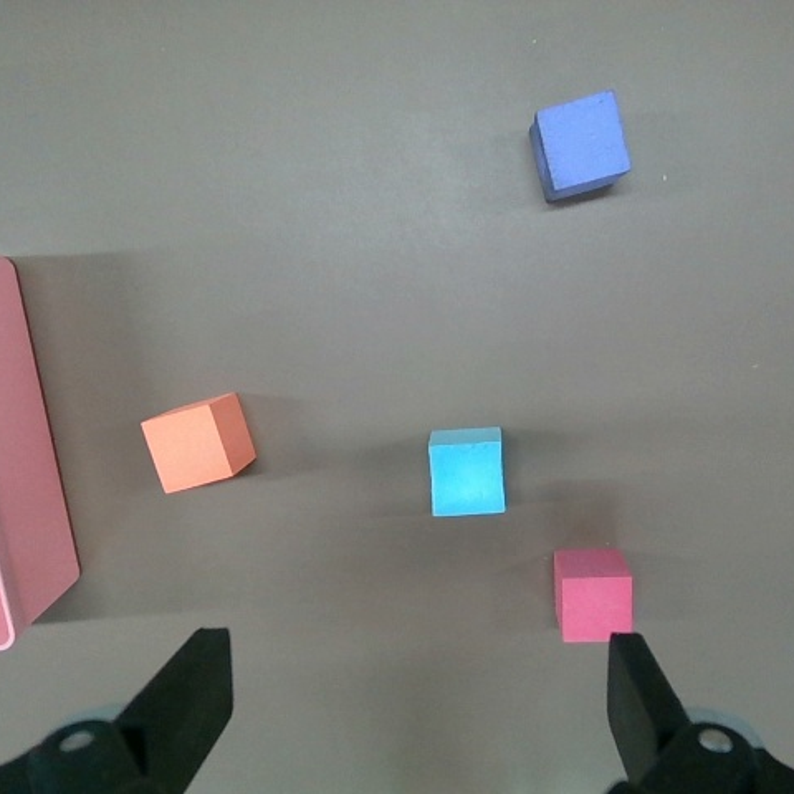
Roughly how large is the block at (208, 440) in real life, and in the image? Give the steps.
Physical span ≈ 7.9 cm
Edge pixels: (153, 458), (248, 429)
Span in pixels = √((248 − 153)² + (458 − 429)²) = 99 px
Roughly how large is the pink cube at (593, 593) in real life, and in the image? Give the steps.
Physical span ≈ 7.6 cm
Edge pixels: (593, 550), (593, 640)
Span in pixels = 640 − 550 = 90 px
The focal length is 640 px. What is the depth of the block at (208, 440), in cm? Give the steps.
Depth = focal length × physical span ÷ span in pixels = 640 × 7.9 ÷ 99 = 51.1 cm
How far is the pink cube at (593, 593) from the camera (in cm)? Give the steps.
Depth = focal length × physical span ÷ span in pixels = 640 × 7.6 ÷ 90 = 54.0 cm
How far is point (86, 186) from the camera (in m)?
0.538
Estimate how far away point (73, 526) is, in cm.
59.3
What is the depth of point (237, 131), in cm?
52.8
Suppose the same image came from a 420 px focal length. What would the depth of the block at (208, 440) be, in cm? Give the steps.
Depth = focal length × physical span ÷ span in pixels = 420 × 7.9 ÷ 99 = 33.5 cm
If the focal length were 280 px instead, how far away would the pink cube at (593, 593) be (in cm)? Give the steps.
Depth = focal length × physical span ÷ span in pixels = 280 × 7.6 ÷ 90 = 23.6 cm
